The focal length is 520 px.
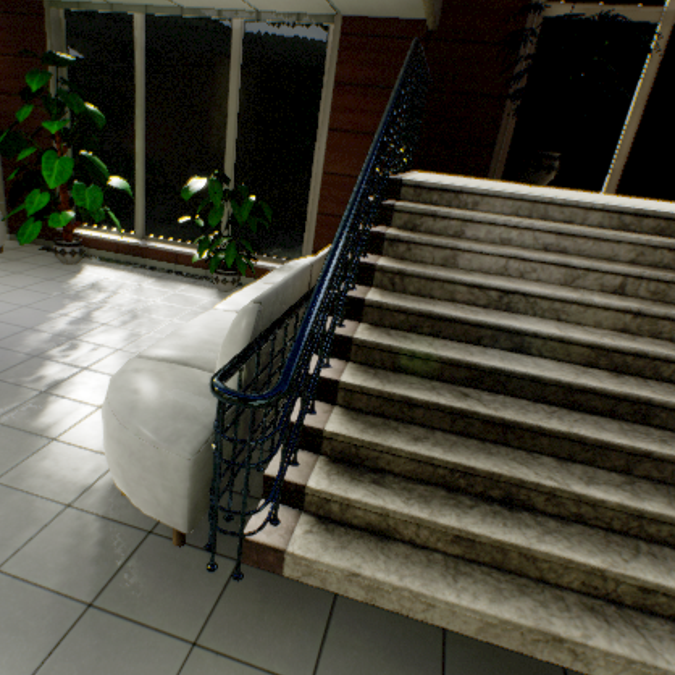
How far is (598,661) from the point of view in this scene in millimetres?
2218

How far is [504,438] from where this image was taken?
2934 mm

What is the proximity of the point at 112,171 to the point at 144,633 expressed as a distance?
707cm

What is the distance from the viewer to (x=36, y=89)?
19.3ft

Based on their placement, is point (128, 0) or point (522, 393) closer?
point (522, 393)

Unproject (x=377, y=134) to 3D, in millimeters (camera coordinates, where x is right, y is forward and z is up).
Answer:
(217, 3269, 1214)

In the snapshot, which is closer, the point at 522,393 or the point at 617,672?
the point at 617,672

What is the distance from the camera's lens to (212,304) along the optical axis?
628cm

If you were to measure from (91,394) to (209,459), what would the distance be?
1.84 metres

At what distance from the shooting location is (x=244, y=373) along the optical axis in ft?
9.03

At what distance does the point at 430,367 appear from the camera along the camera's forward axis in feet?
10.5

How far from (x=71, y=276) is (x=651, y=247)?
6.25m

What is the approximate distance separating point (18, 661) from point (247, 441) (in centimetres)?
121

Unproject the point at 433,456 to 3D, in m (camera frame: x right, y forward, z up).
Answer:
(0.48, 2.71, -0.62)

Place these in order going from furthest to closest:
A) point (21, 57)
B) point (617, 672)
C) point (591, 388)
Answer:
point (21, 57) → point (591, 388) → point (617, 672)

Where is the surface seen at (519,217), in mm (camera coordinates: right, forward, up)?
(1364, 4231, 903)

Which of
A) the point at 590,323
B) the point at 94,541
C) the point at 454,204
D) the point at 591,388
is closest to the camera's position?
the point at 94,541

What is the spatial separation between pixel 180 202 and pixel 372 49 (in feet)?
10.5

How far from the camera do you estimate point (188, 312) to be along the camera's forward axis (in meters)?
5.87

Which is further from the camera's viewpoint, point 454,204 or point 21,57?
point 21,57

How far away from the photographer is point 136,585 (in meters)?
2.21

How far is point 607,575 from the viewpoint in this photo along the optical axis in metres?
2.38

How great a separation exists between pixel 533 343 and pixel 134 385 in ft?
7.83
